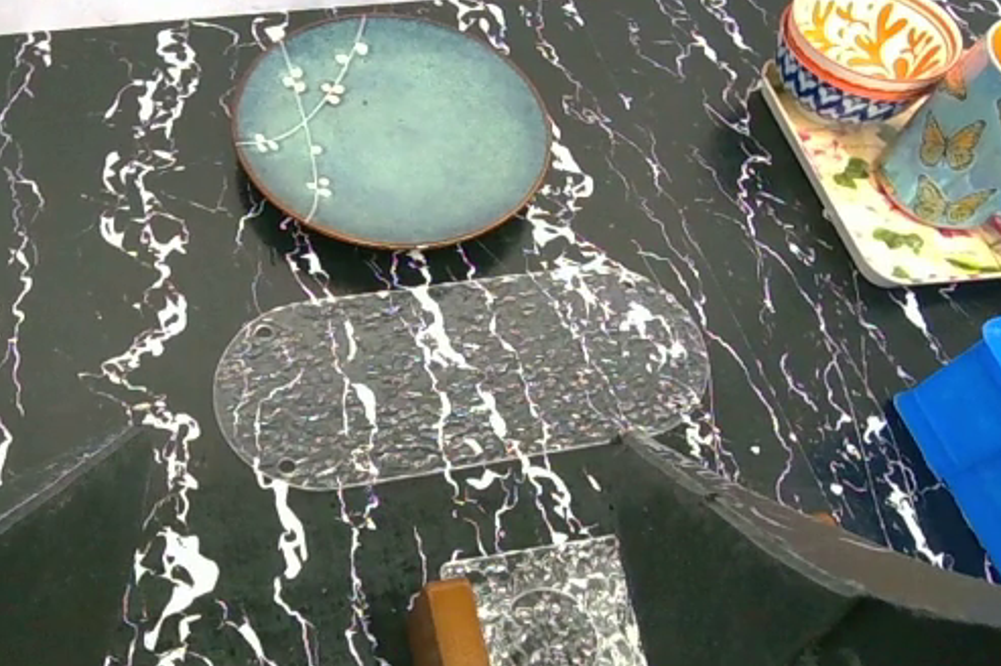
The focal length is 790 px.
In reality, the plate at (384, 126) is 210 mm wide.
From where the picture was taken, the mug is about 508 mm away.
